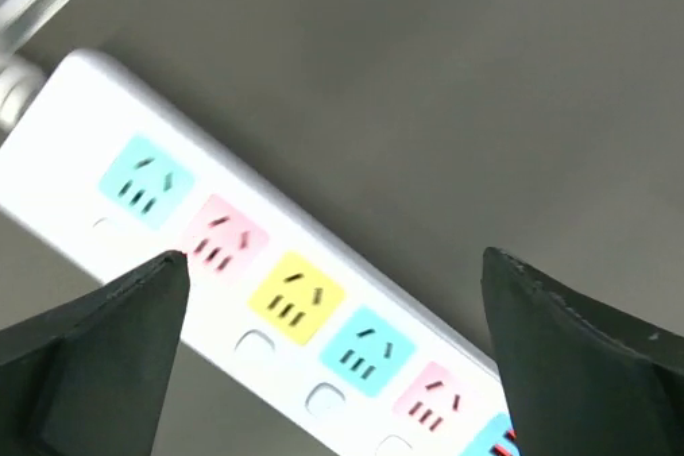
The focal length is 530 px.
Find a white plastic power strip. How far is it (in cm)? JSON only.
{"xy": [104, 172], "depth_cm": 23.4}
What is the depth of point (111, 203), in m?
0.24
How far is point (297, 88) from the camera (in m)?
0.26
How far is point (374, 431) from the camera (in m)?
0.25
